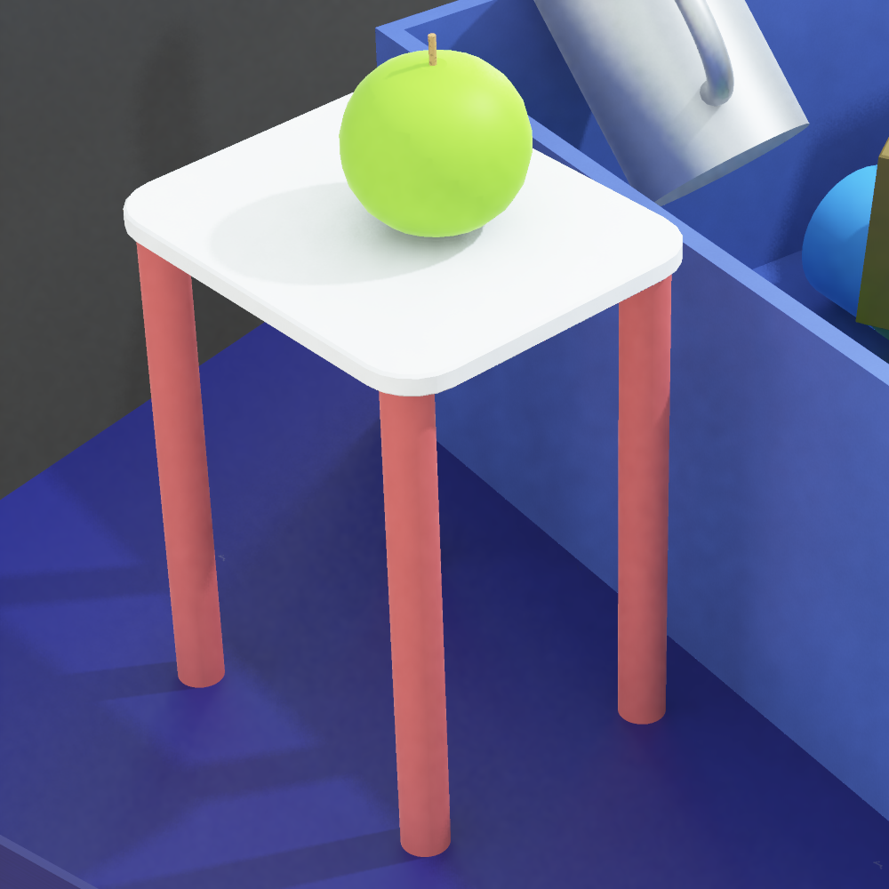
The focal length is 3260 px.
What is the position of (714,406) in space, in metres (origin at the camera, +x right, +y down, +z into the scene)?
(0.092, -0.013, 1.107)

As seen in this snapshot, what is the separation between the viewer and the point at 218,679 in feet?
3.850

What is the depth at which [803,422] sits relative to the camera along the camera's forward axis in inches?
41.87

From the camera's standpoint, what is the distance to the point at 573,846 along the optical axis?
1.096 m

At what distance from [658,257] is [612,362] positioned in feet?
0.420

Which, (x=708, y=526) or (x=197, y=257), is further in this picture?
(x=708, y=526)

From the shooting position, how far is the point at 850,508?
1.057m

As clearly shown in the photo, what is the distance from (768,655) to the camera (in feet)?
3.717

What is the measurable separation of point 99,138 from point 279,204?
1.552ft

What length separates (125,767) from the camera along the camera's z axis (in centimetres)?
113.7

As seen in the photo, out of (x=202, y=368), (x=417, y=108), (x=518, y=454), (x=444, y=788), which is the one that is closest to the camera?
(x=417, y=108)

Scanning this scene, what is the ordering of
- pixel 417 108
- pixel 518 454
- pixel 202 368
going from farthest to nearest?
pixel 202 368, pixel 518 454, pixel 417 108

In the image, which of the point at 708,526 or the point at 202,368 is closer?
the point at 708,526

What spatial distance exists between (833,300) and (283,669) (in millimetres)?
309

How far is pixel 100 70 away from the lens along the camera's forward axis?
1507mm

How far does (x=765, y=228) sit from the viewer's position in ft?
4.535

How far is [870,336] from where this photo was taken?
4.409ft

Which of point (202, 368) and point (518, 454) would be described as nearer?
point (518, 454)

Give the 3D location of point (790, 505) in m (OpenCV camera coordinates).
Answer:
(0.115, 0.020, 1.087)

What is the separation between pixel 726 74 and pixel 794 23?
0.559 feet

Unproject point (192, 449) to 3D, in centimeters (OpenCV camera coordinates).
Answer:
(-8.6, 0.2, 111.4)

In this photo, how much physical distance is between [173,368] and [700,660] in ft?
0.740

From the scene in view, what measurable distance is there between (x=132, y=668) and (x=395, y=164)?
0.847ft
